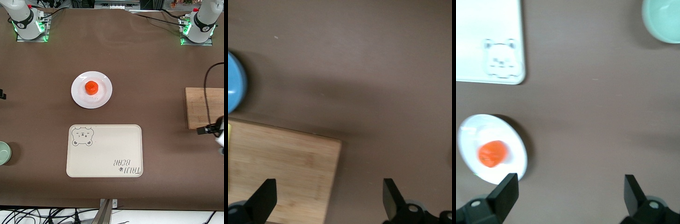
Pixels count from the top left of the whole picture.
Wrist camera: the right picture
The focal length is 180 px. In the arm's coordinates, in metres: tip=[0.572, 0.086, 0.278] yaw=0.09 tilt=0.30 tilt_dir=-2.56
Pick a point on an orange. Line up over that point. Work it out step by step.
Orange: pixel (492, 153)
Going straight down, the gripper lands at: (610, 108)
Gap right in the image ≈ -0.310 m
Gap up in the image ≈ -0.131 m
Image right, in the arm's axes = (cos(yaw), sin(yaw)) = (cos(0.09), sin(0.09)) = (0.996, 0.090)
Image up, in the arm's axes = (-sin(yaw), cos(yaw)) = (-0.090, 0.996)
Move = gap right · image right + gap up · image up = -0.310 · (0.996, 0.090) + (-0.131) · (-0.090, 0.996) = (-0.297, -0.158) m
Target = tip + move = (0.572, 0.086) + (-0.297, -0.158) = (0.275, -0.072) m
Length of the move = √((-0.297)² + (-0.158)²) = 0.336 m
Lined up already (within 0.02 m)? 0.336 ≥ 0.02, so no
